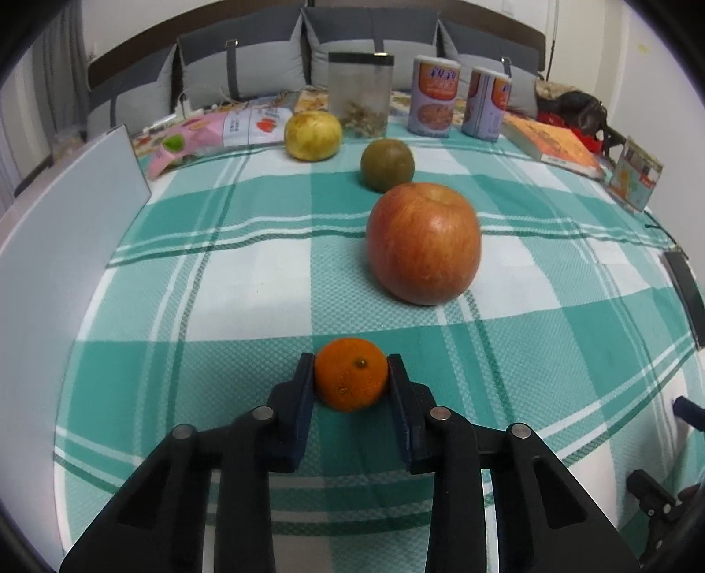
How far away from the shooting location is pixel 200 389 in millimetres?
121

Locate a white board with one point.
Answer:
(66, 247)

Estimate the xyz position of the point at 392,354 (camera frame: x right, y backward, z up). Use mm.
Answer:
(20, -123, -29)

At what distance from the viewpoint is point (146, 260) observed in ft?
0.593

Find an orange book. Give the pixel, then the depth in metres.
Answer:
(551,141), 0.335 metres

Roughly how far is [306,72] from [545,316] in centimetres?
121.0

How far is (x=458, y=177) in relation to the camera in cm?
25.4

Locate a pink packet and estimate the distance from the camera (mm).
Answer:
(198,137), 271 mm

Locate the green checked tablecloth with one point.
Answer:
(220,375)

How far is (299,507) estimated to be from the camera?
8.9 centimetres

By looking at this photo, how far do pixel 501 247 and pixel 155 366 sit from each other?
0.255m

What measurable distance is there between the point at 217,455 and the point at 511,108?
1.496 meters

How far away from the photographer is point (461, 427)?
70 millimetres

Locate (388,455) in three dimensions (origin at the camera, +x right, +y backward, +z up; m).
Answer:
(0.018, -0.104, -0.073)

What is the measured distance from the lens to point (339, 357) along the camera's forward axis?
11.1 centimetres

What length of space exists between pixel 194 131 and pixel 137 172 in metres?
0.096

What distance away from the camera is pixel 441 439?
7.0cm

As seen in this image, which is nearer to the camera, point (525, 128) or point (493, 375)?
point (493, 375)

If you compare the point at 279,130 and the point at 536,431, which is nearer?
the point at 536,431

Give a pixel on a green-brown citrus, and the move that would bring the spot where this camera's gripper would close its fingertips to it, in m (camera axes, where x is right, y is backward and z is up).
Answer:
[387, 165], offset (0.031, -0.075, 0.138)

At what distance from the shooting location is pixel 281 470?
0.067m

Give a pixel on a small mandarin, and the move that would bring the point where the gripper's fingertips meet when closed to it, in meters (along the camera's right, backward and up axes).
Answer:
(350, 375), offset (0.001, 0.024, 0.001)

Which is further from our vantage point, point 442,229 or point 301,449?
point 442,229
